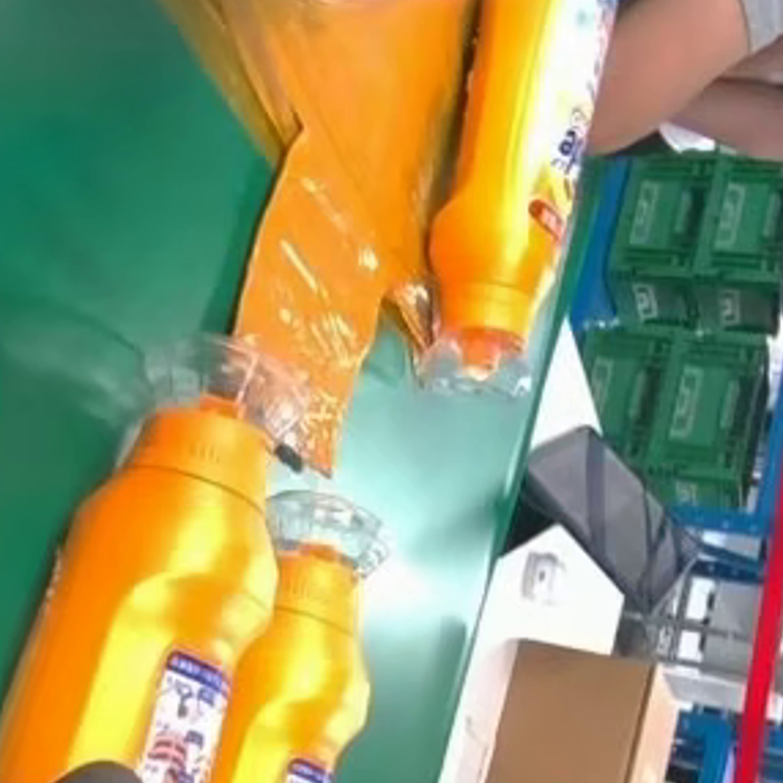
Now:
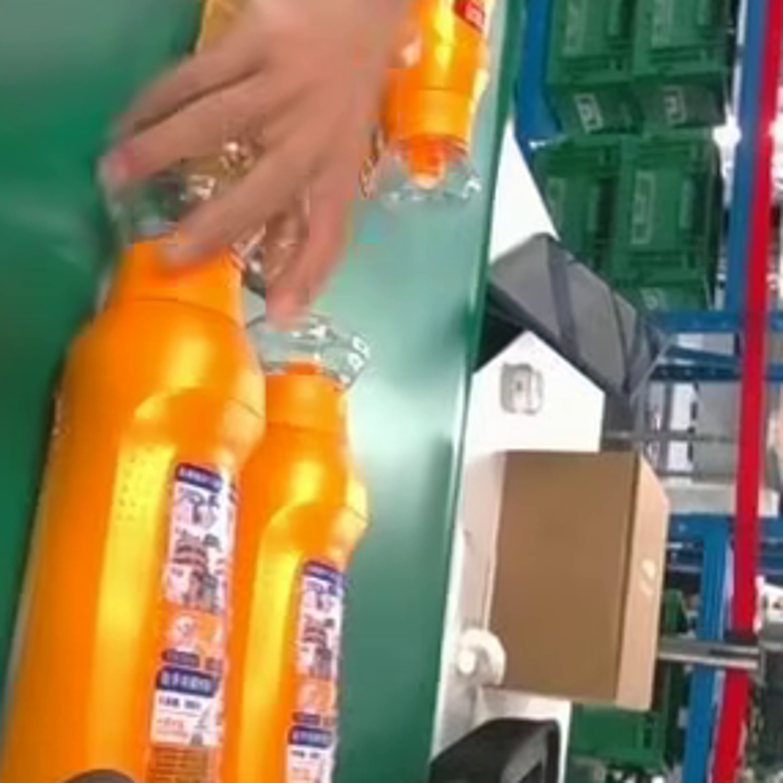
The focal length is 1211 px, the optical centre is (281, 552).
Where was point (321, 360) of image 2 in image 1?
[342, 545]
